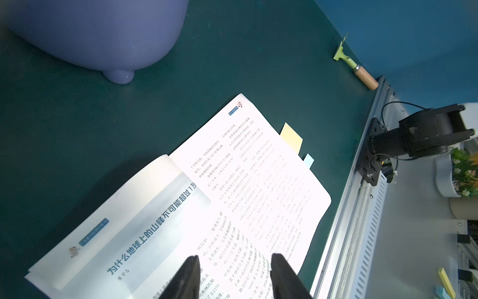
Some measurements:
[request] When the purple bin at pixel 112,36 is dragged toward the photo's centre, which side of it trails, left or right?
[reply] Left.
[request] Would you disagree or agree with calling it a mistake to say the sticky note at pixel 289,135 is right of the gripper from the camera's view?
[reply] Disagree.
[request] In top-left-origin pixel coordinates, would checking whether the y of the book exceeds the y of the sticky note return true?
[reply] Yes.
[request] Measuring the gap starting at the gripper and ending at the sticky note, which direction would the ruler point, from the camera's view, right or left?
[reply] Right.
